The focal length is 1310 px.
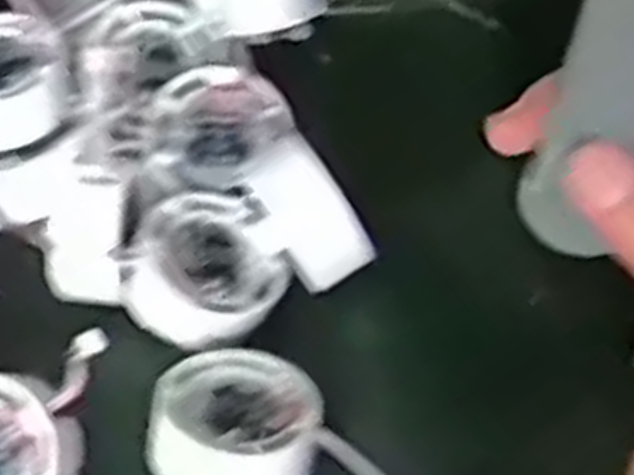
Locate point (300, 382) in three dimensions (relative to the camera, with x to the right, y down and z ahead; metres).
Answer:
(-0.006, 0.050, 0.451)

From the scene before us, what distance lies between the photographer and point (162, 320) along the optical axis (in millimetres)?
469

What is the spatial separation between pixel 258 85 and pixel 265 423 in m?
0.136

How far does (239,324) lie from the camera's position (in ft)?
1.535

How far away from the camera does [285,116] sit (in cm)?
50.2

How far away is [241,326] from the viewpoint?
1.535ft

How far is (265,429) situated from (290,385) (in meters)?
0.022

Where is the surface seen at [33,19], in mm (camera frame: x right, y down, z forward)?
(-112, -86, 516)

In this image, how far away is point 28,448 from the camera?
1.429 feet

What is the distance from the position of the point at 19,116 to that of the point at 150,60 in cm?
5.9

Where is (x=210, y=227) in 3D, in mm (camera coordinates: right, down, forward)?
(-39, -4, 482)

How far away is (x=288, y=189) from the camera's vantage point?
0.454 metres

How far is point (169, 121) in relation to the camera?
50.1cm

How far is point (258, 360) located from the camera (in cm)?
46.2

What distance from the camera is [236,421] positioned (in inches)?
17.13

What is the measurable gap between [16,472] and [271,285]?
0.112 meters

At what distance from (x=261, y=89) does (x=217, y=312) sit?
0.092m

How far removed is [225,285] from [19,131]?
10.3cm
